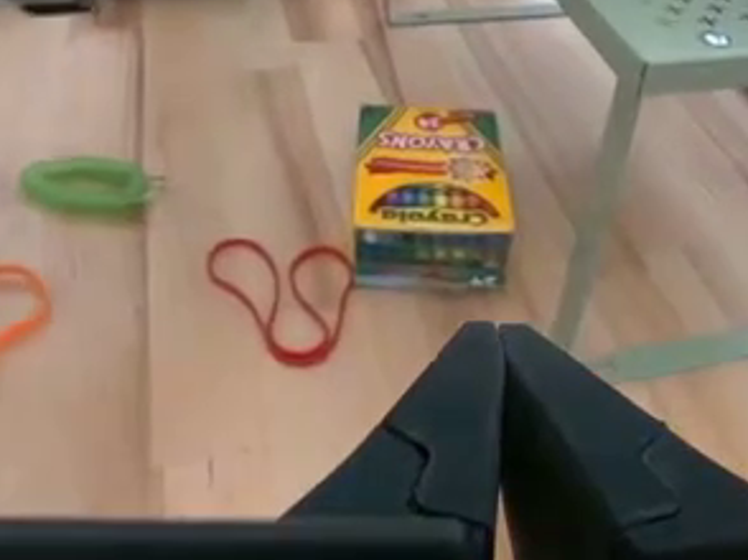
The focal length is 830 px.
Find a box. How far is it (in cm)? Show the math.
Position in the image: (433, 220)
Endpoints: (354, 194), (509, 200)
Size in pixels = √((509 − 354)² + (200 − 194)²) = 155 px
Physical size ≈ 7.2 cm
Depth = focal length × physical size ÷ size in pixels = 830 × 7.2 ÷ 155 = 38.6 cm
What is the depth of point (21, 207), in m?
0.396
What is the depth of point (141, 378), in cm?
32.7
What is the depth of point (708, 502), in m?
0.061
